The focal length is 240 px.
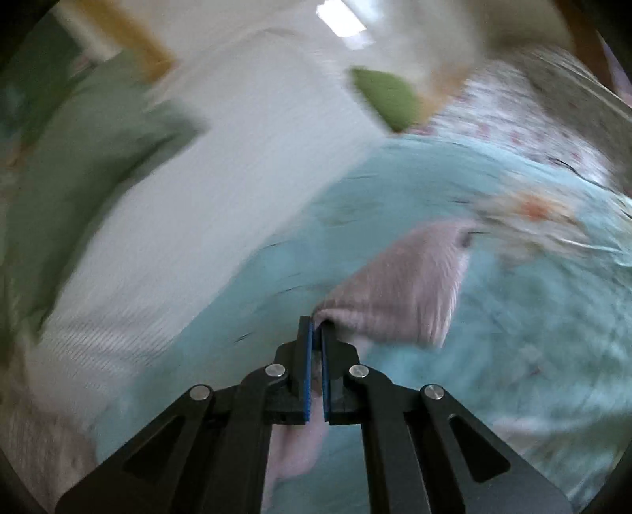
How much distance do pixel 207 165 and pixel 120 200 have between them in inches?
7.04

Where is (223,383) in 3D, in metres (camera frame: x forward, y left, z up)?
(0.245, 0.106, -0.144)

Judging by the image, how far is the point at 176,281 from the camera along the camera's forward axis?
368 millimetres

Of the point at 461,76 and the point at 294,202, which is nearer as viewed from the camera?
the point at 294,202

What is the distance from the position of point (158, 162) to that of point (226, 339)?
31.8 centimetres

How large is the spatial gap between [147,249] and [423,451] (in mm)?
442

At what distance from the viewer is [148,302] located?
362 mm

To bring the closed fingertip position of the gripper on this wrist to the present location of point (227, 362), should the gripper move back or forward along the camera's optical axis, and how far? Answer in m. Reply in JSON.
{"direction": "forward", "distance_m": 0.132}

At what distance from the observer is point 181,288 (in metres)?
0.37

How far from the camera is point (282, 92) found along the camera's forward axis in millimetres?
390

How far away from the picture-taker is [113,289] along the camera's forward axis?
0.34 m

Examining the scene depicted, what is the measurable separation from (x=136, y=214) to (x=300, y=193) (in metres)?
0.30

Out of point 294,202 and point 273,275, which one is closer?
point 273,275

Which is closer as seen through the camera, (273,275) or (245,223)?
(273,275)

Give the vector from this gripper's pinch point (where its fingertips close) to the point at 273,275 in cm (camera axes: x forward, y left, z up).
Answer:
(18.8, 5.4, 1.6)

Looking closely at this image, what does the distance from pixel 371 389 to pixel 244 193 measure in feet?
1.22

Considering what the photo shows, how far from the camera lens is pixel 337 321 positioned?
11.4cm

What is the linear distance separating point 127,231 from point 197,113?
0.24m

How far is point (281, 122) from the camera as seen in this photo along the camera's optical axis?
39.7 cm

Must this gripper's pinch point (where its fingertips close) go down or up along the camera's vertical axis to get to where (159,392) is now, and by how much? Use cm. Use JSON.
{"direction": "down", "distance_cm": 19.5}

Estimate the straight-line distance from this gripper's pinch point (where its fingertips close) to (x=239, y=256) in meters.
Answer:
0.29

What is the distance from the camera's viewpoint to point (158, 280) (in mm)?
358

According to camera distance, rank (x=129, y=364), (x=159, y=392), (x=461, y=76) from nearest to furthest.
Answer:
(x=159, y=392) < (x=129, y=364) < (x=461, y=76)

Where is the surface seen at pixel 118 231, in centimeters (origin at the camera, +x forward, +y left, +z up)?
(33.0, 35.0, 5.2)

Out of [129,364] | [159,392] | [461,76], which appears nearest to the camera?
[159,392]

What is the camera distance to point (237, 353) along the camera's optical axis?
26.1 cm

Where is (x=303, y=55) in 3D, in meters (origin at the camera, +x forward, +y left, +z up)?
(0.401, 0.024, 0.457)
